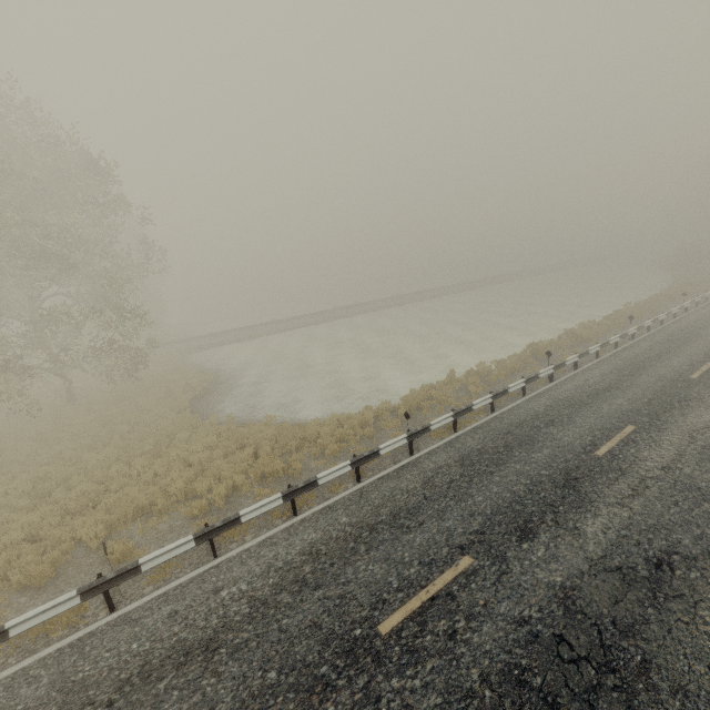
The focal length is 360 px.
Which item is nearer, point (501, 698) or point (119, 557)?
point (501, 698)

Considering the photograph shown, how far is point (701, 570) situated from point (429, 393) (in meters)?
10.6

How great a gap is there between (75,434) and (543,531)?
1961 cm

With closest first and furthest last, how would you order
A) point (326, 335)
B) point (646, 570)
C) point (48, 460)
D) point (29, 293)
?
point (646, 570) < point (48, 460) < point (29, 293) < point (326, 335)

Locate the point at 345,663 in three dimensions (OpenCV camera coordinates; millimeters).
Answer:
(-143, 4675, 5371)

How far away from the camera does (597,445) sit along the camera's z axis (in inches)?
392

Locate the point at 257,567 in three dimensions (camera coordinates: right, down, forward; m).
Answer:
(-2.05, 4.48, 7.48)

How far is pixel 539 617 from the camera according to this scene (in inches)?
223

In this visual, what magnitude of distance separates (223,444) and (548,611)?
11.3 m

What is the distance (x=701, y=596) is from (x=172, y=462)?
14.2 metres

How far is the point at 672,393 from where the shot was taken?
12.3 m

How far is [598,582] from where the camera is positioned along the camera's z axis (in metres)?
6.10

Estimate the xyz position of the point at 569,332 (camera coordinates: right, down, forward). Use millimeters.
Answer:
(13190, -1397, 21812)

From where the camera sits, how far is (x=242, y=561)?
304 inches

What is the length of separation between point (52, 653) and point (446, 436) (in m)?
10.4

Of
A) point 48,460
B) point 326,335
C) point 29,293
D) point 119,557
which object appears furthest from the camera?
point 326,335

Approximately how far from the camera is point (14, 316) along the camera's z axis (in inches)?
786

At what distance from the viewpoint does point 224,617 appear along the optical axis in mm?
6434

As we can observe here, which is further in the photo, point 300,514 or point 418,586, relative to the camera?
point 300,514

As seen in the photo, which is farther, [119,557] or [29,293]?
[29,293]
